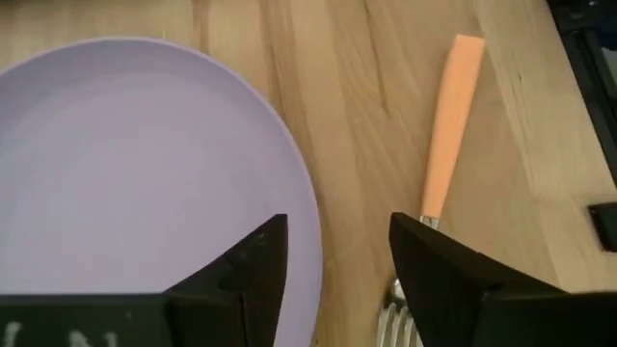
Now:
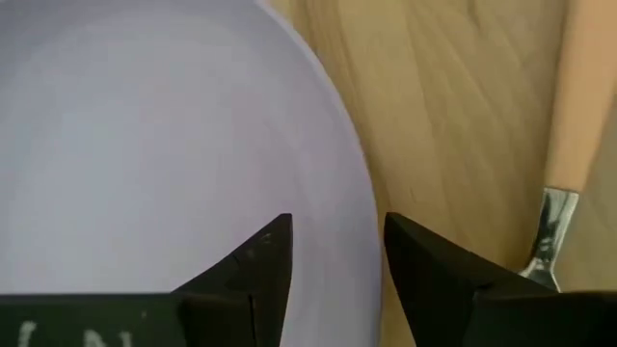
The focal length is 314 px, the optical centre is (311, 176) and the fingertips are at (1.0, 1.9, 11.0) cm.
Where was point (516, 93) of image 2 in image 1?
[408, 155]
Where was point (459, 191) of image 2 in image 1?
[374, 220]
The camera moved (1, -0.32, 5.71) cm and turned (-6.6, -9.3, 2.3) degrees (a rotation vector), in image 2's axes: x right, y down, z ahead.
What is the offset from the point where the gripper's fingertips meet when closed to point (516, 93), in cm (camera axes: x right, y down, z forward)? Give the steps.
In image 1: (408, 155)
Lens distortion: small
Without the rotation = (408, 155) rotated by (6.6, 9.3, -2.3) degrees = (468, 110)
Parallax in x = 468 - 516 = -48 px
Pixels from centre = 468 - 311 = 157 px
Depth = (focal length × move right - pixels from centre × move ahead) / parallax = (314 × 1 - 157 × 5.71) / (-48) = (314 - 896.47) / (-48) = -582.47 / (-48) = 12.1 cm
Right of the camera = (x - centre x) × depth / focal length = (516 - 311) × 12.1 / 314 = 7.9 cm
Down from the camera = (y - centre y) × depth / focal length = (93 - 176) × 12.1 / 314 = -3.2 cm
From the fingertips = (right, down, depth) - fingertips = (7.9, -3.2, 12.1) - (1.0, 1.9, 11.0) = (6.9, -5.1, 1.1) cm
Between the fingers? no
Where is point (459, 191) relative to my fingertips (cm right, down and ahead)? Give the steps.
In image 1: (374, 220)
Lens distortion: small
Without the rotation = (374, 220) rotated by (6.6, 9.3, -2.3) degrees = (430, 181)
Parallax in x = 430 - 459 = -29 px
Pixels from centre = 430 - 311 = 119 px
Depth = (focal length × move right - pixels from centre × move ahead) / parallax = (314 × 1 - 119 × 5.71) / (-29) = (314 - 679.49) / (-29) = -365.49 / (-29) = 12.6 cm
Right of the camera = (x - centre x) × depth / focal length = (459 - 311) × 12.6 / 314 = 5.9 cm
Down from the camera = (y - centre y) × depth / focal length = (191 - 176) × 12.6 / 314 = 0.6 cm
From the fingertips = (right, down, depth) - fingertips = (5.9, 0.6, 12.6) - (1.0, 1.9, 11.0) = (4.9, -1.3, 1.6) cm
Between the fingers? no
